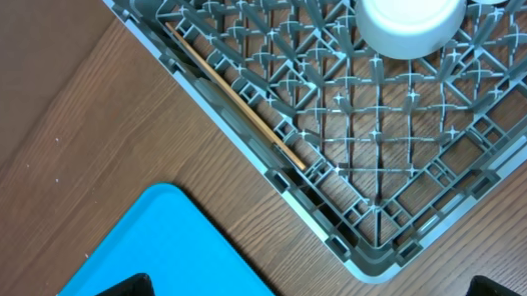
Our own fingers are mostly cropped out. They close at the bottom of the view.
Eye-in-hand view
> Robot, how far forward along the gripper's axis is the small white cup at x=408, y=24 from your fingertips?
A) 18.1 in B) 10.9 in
B
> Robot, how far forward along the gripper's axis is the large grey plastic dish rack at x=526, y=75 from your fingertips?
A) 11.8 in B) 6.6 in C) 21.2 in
A
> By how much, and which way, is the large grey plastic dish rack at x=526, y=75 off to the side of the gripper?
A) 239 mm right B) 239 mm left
A
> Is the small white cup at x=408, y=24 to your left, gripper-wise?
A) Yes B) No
B
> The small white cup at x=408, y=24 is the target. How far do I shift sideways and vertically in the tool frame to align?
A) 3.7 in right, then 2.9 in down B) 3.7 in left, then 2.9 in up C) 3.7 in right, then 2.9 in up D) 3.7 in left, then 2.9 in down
C
